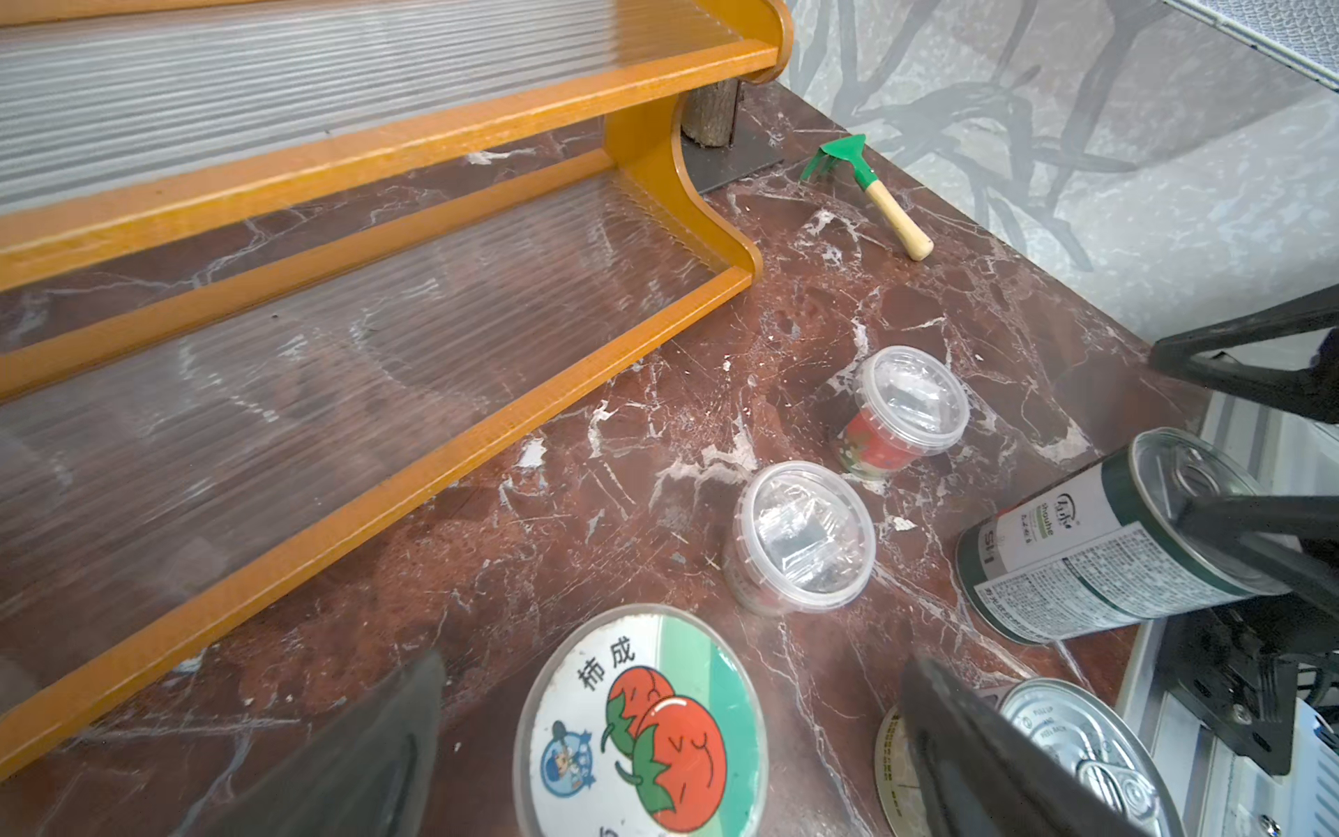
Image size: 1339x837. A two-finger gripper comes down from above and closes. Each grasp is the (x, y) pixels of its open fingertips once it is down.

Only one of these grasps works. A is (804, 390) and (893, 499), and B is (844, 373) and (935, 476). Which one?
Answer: B

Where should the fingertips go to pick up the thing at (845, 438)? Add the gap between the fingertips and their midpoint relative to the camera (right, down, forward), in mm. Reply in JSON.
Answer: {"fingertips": [[837, 372], [941, 475]], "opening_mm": 90, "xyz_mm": [148, 4, 316]}

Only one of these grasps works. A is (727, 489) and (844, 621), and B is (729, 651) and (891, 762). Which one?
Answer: A

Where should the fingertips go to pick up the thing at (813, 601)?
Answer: [[729, 482], [841, 631]]

